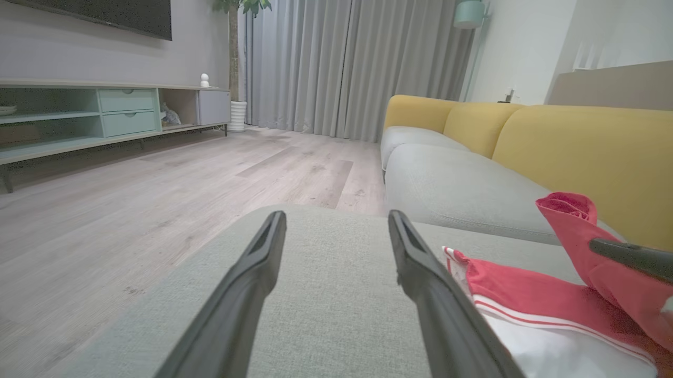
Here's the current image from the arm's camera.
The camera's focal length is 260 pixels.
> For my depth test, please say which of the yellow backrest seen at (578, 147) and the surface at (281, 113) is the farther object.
The surface at (281, 113).
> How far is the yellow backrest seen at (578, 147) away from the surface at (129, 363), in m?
Just about 1.306 meters.
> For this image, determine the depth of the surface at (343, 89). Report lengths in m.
Looks like 3.561 meters.
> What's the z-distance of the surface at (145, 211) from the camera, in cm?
The camera is 112.4 centimeters from the surface at (145, 211).
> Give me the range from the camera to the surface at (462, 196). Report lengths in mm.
Close to 704 millimeters.
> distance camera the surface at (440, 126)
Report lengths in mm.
It's about 2685 millimeters away.
